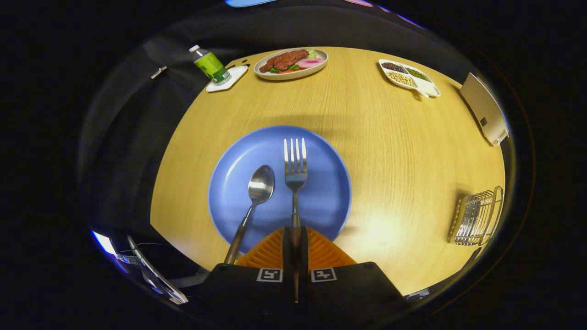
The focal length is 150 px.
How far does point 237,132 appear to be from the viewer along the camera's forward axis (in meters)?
0.27

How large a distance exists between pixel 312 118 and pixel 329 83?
0.399 feet

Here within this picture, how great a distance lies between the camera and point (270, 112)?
26.8cm

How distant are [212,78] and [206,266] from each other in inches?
22.73

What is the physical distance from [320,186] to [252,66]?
1.646 ft

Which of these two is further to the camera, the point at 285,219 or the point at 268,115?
the point at 268,115

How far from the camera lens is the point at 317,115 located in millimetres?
241

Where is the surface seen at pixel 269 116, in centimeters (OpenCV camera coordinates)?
(-5.2, -11.9, 26.5)

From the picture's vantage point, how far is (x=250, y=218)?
0.657 feet

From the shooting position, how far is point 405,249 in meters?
0.14

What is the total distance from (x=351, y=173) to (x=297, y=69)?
0.32m

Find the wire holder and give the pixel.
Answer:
(477, 217)

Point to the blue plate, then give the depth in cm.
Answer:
[238,183], 22.1 cm

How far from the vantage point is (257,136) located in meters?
0.23

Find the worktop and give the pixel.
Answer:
[390,151]

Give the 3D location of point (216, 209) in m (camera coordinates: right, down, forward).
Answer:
(-0.125, 0.068, 0.202)

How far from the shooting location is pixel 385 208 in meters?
0.17

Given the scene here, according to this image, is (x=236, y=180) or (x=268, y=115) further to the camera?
(x=268, y=115)

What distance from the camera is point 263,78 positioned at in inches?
12.72
